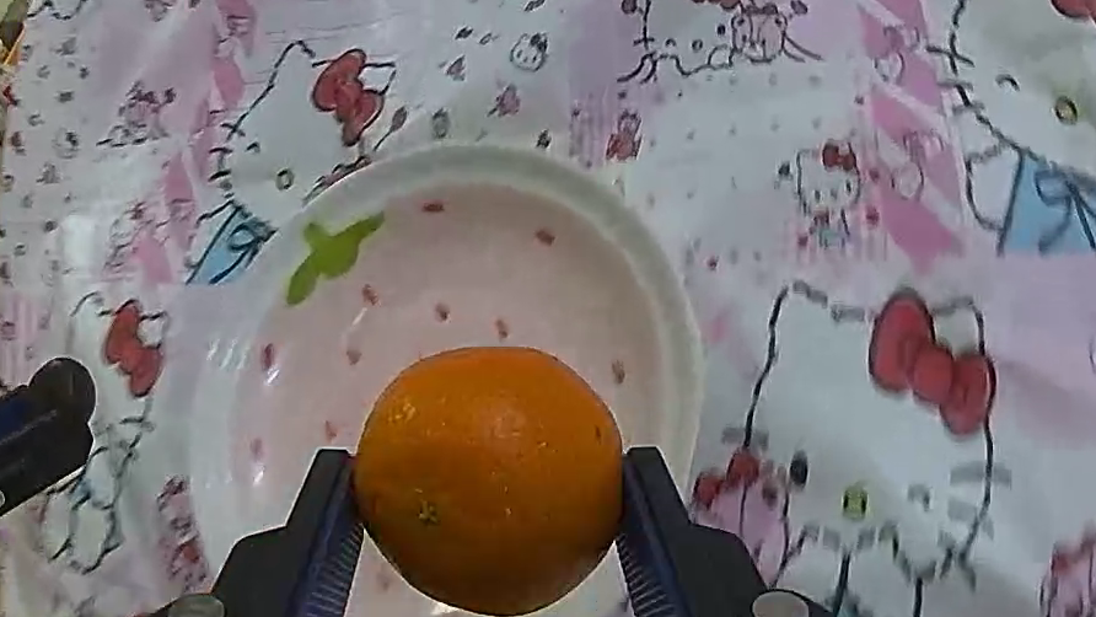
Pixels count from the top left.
Determine whether the orange at [488, 462] is narrower than 1 in. Yes or no?
no
Looking at this photo, what's the depth of the plate? (Unit: inches) Reply in plain English.
It's roughly 11.6 in from the lens.
how far away is the orange at [488, 462] from the camera in this shot
(Unit: inches) Reply in plain English.
4.0 in, roughly.
